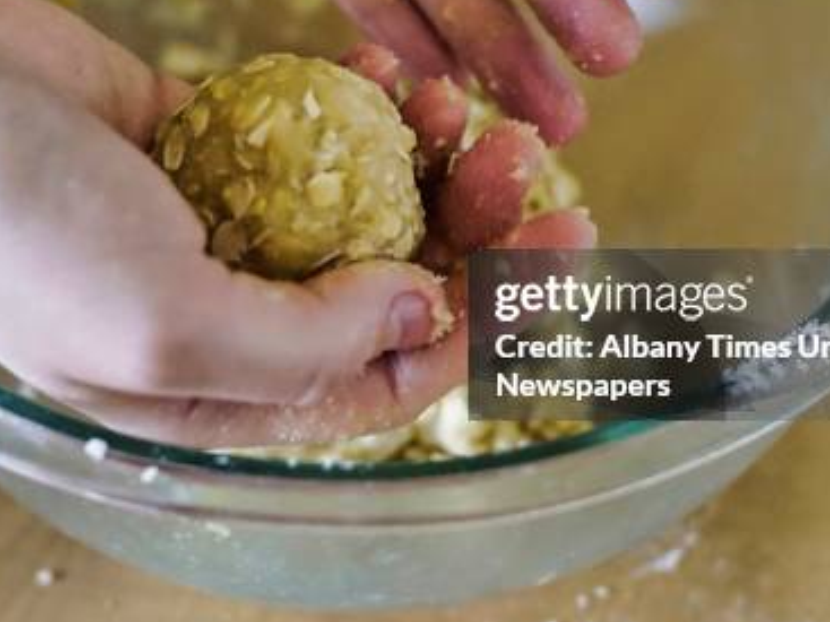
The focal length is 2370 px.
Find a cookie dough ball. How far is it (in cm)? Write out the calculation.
Pixel: (295, 168)
Edge pixels: (168, 121), (424, 218)
Span in the image = sqrt((424 - 168)^2 + (218 - 121)^2) = 274 px
Physical span ≈ 5.3 cm
Depth = focal length * physical span / span in the image = 2370 * 5.3 / 274 = 45.8 cm
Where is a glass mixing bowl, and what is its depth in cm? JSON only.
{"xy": [663, 161], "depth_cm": 58.6}
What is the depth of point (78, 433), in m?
0.441
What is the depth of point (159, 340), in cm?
38.8
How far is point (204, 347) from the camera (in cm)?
39.2
